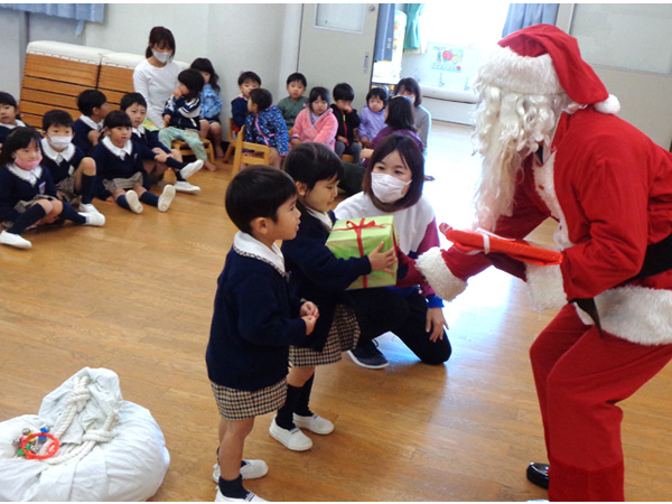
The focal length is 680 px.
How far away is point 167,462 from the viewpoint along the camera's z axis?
199cm

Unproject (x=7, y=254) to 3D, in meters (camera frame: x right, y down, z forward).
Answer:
(-1.73, 0.01, 3.64)

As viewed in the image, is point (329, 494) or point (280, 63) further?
point (280, 63)

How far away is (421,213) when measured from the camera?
2.66 metres

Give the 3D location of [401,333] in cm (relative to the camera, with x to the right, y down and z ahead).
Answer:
(27, 34, 286)

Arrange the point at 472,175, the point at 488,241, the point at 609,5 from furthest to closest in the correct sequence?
1. the point at 472,175
2. the point at 609,5
3. the point at 488,241

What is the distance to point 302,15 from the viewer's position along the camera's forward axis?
6.98m

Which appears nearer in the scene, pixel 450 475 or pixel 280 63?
pixel 450 475

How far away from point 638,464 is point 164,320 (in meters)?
1.97

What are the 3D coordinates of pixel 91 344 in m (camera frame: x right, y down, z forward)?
(-0.98, 0.37, 2.75)

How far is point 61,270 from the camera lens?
3.51 m

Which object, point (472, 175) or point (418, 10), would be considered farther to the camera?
point (418, 10)

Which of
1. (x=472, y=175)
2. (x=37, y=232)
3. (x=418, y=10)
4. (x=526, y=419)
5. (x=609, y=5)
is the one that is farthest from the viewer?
(x=418, y=10)

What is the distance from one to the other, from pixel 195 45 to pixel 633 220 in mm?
6442

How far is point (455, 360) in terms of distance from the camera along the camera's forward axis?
2.96 metres

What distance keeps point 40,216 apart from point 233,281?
8.64 feet

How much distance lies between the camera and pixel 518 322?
345 cm

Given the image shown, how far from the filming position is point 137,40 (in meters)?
7.37

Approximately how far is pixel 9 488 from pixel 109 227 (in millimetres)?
2687

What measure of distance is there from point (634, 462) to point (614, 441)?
728 millimetres

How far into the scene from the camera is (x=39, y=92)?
683 centimetres

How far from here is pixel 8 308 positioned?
299cm

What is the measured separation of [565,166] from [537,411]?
130 centimetres
